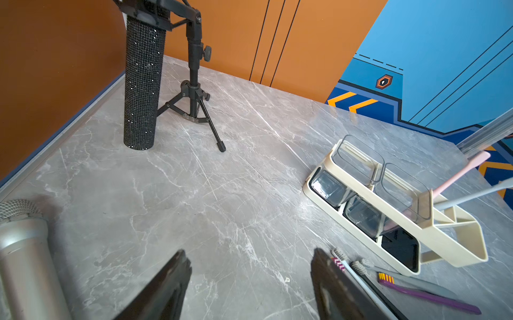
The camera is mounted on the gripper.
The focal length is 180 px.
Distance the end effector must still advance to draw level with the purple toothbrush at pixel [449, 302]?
4.0 inches.
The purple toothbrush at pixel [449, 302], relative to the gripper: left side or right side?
Right.
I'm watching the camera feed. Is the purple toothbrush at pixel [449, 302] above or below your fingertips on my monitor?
Below.
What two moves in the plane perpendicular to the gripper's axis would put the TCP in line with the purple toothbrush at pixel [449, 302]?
13.0 inches to the right, 9.8 inches down.
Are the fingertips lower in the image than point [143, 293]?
No.
